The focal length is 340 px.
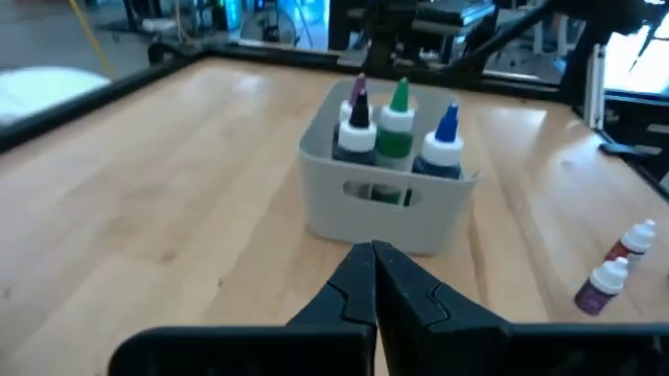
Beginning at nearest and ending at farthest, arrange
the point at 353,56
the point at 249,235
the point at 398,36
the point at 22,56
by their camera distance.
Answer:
the point at 249,235, the point at 398,36, the point at 353,56, the point at 22,56

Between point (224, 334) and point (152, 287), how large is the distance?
0.248 m

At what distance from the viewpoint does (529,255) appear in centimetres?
29.7

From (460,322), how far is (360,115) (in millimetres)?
202

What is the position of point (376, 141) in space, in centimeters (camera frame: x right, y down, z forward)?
(3.4, -4.4, 29.5)

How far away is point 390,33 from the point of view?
2.115 feet

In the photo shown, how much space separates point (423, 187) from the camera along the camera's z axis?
241mm

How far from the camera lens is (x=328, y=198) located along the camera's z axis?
0.869 feet

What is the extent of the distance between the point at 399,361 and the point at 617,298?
0.283 meters

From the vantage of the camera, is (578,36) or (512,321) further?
(578,36)

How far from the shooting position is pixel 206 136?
1.439 ft

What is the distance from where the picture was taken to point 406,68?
68.0 cm

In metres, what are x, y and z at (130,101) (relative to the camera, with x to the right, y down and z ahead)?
(-0.318, -0.138, 0.515)

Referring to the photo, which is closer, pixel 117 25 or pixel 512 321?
pixel 512 321

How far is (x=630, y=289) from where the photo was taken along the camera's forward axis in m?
0.271

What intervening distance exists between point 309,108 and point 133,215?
0.312 m

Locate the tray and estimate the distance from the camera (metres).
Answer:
(389, 196), 0.265 metres

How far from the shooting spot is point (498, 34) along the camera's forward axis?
61.9 cm
